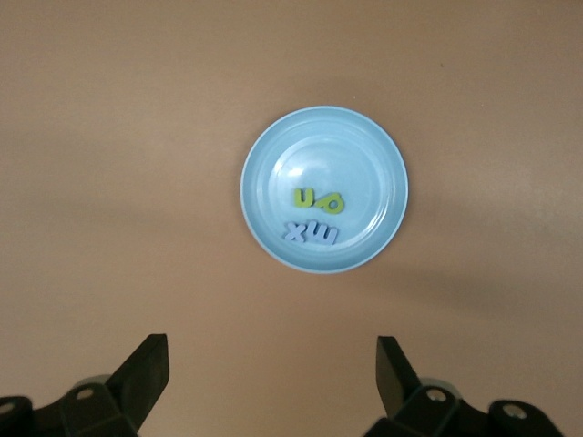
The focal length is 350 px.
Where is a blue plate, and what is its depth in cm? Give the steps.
Position in the image: (324, 188)
Endpoints: (240, 189), (407, 189)
Size in the image = 407 - 240 = 167 px
Physical size ≈ 19.8 cm
Depth = focal length · physical size / size in the image = 350 · 19.8 / 167 = 41.5 cm
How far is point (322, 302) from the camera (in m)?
0.47
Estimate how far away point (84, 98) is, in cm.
46.2
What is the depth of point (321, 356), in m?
0.48
